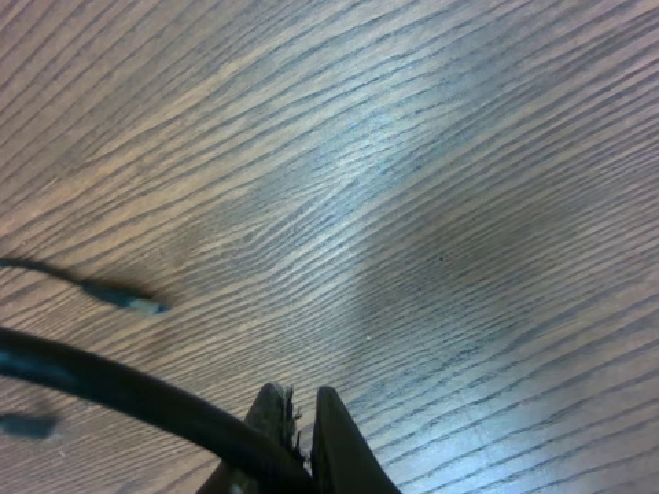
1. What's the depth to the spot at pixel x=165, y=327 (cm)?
Its depth is about 22.8 centimetres.
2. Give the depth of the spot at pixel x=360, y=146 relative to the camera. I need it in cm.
Close to 19.6 centimetres.
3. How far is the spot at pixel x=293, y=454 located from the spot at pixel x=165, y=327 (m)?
~0.179 metres
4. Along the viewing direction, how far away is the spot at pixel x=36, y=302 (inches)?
I'd say 9.4 inches.
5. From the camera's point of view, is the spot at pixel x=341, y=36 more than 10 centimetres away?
yep
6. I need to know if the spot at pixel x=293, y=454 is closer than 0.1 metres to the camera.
yep
